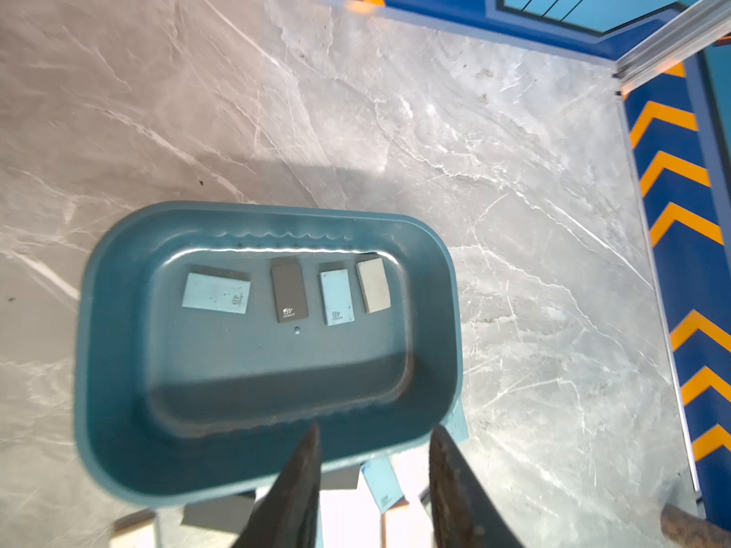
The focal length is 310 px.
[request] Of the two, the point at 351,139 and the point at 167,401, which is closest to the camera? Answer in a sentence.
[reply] The closer one is the point at 167,401.
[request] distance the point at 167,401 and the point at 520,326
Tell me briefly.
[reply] Straight line: 0.348 m.
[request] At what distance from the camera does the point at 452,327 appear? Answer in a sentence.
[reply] The camera is 0.251 m from the point at 452,327.
